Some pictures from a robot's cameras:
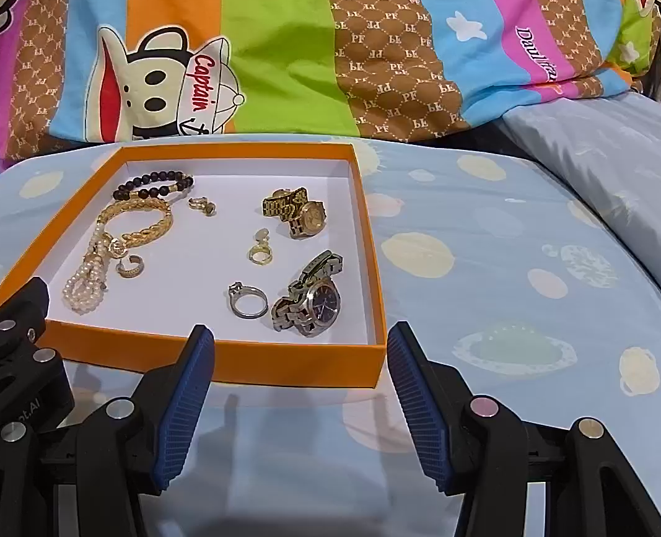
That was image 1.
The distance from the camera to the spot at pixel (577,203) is 31.4 centimeters.
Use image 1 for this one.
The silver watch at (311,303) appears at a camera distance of 18.8 centimeters.
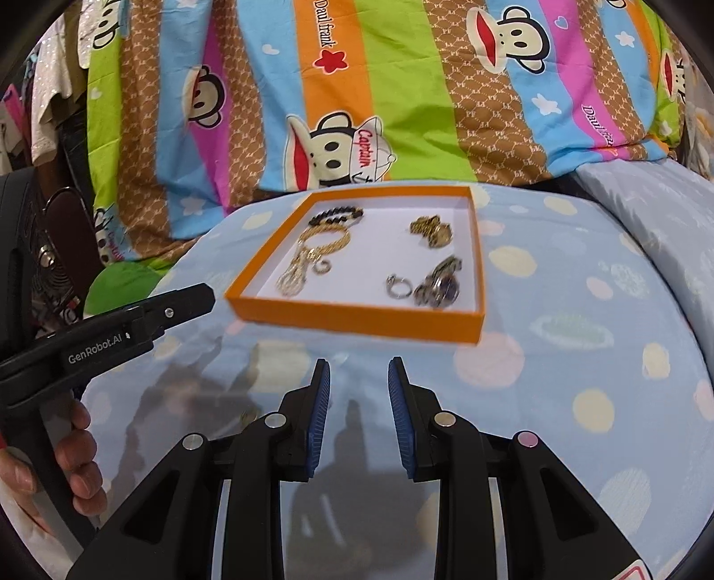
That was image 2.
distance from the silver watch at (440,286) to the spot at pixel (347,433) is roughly 12.7 centimeters
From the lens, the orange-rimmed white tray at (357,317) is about 18.9 centimeters away.
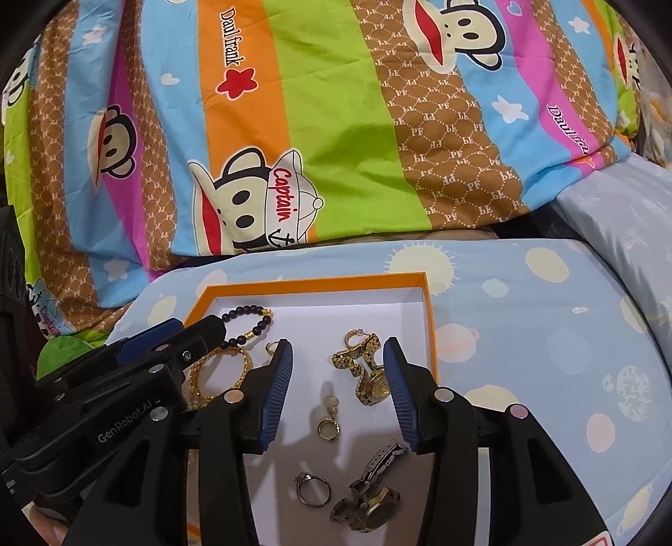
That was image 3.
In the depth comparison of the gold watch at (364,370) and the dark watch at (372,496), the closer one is the dark watch.
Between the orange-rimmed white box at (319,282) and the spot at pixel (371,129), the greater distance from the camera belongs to the spot at pixel (371,129).
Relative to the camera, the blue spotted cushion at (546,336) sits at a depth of 14.7 centimeters.
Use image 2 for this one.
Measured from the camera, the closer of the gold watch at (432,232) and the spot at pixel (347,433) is the spot at pixel (347,433).
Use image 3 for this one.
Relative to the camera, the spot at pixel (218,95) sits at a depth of 30.3 centimeters.
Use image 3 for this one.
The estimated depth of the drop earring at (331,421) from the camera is 14.9 centimeters.
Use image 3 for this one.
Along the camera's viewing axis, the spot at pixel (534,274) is 19.3 centimeters out.
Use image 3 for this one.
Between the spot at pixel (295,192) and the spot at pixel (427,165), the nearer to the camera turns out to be the spot at pixel (427,165).
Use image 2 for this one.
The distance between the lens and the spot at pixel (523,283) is 20.5 centimeters.
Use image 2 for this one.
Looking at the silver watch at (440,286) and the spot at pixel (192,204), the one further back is the spot at pixel (192,204).
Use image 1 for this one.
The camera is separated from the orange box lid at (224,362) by 15.5 centimeters.
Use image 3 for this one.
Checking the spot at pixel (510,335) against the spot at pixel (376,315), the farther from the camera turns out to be the spot at pixel (376,315).
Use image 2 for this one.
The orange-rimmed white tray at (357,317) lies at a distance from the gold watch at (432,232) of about 13.5 centimeters.
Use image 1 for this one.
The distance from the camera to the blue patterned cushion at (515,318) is 20.3 centimeters.
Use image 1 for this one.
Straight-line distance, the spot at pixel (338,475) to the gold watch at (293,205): 18.1 centimeters.
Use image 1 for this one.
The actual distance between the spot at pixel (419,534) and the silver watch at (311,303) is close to 11.9 centimeters.
